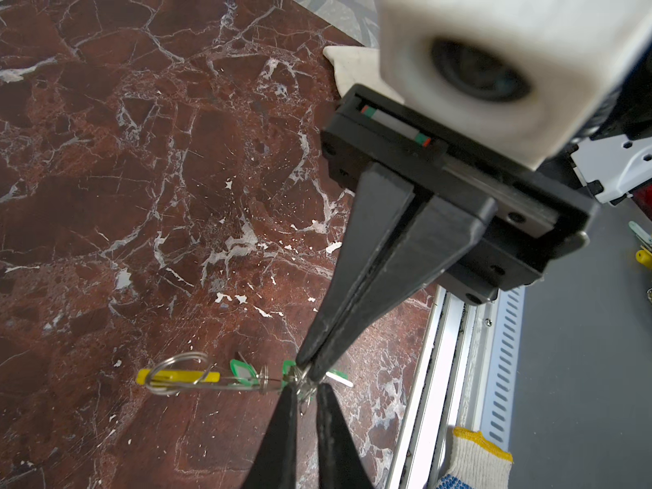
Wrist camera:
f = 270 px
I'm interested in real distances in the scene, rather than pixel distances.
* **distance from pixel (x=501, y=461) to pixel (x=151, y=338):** 39cm
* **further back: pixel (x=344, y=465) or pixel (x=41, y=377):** pixel (x=41, y=377)
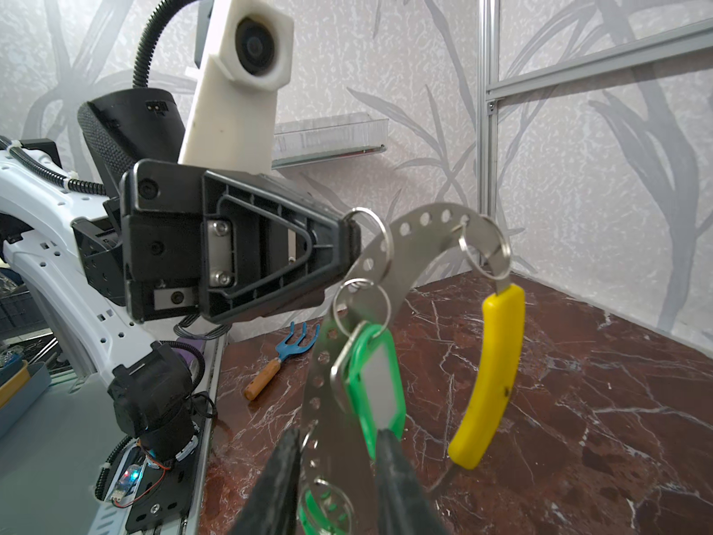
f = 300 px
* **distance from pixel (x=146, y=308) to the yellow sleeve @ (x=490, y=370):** 15cm
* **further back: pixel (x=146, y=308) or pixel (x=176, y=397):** pixel (x=176, y=397)
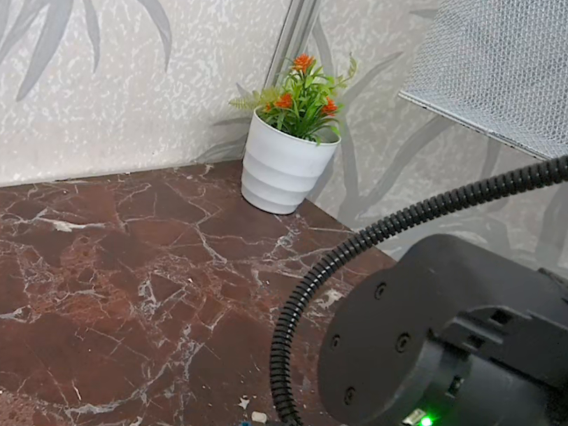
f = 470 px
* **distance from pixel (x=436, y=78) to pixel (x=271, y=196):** 24cm
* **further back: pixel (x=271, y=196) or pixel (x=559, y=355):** pixel (x=271, y=196)
